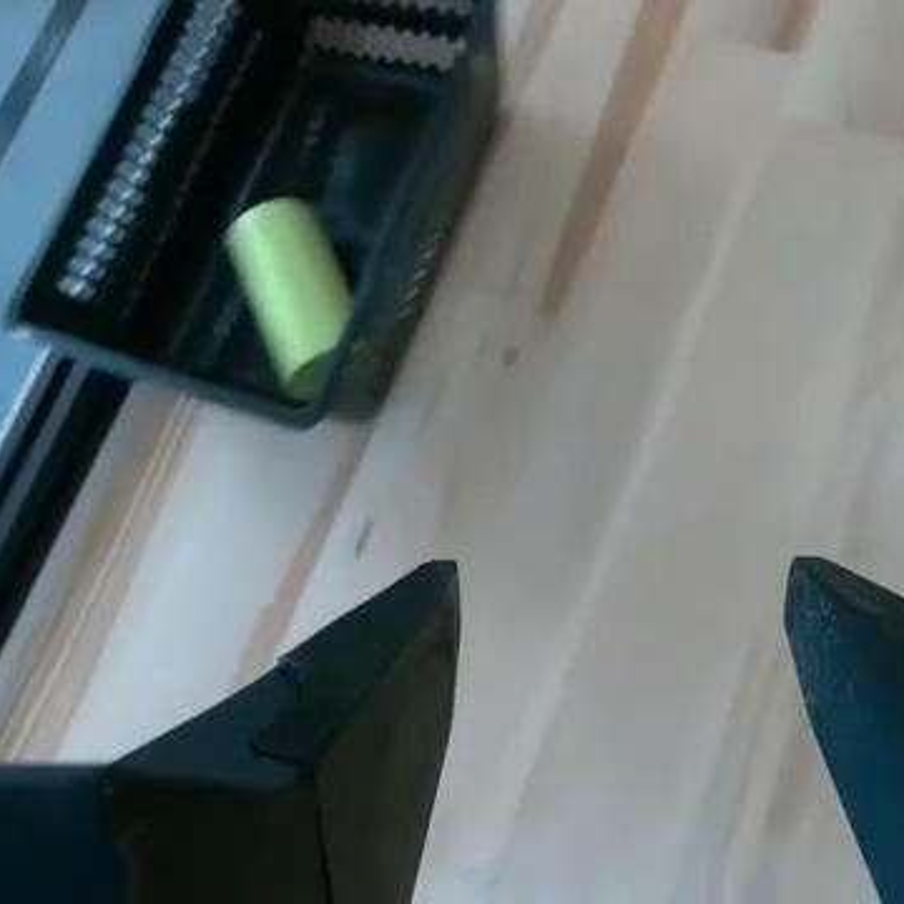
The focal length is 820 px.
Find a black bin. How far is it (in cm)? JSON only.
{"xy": [317, 101], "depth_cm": 30.5}
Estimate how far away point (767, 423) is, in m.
0.243
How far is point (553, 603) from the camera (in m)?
0.242
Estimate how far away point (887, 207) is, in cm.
25.3
